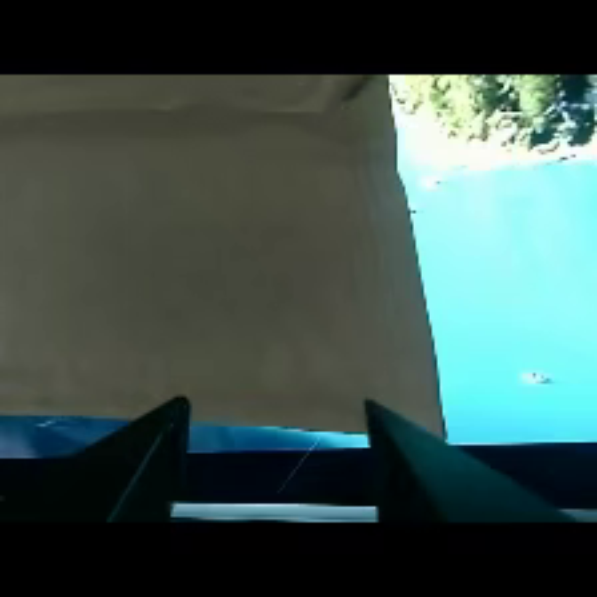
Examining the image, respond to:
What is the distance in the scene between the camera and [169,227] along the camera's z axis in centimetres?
36.9

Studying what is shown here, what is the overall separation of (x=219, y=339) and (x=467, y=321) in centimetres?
14.7

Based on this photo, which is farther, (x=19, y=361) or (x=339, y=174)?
(x=19, y=361)

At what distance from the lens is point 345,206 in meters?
0.324

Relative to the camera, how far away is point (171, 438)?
14.7 cm

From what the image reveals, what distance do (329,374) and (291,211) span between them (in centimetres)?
9.7

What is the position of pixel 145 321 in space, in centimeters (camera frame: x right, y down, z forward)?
(-7.4, -0.7, 39.8)

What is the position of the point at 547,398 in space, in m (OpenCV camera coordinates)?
(0.149, 0.035, 0.317)

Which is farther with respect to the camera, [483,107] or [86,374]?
[86,374]

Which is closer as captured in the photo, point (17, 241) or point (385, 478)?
point (385, 478)

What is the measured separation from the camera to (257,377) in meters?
0.379

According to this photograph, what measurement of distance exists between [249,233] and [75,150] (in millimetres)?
123

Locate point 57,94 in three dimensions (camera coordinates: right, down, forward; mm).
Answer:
(-120, -141, 363)

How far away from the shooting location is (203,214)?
35.7 cm

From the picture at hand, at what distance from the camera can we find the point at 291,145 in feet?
1.063

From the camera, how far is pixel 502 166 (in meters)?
0.289

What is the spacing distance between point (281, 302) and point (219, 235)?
0.174 ft

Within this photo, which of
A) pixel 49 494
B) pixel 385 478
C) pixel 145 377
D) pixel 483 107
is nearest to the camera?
pixel 49 494

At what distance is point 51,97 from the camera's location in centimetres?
36.5

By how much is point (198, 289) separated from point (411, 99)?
0.161 meters

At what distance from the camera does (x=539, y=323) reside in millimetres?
306

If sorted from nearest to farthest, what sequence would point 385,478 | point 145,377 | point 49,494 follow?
point 49,494 < point 385,478 < point 145,377

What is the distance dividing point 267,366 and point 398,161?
0.142 metres
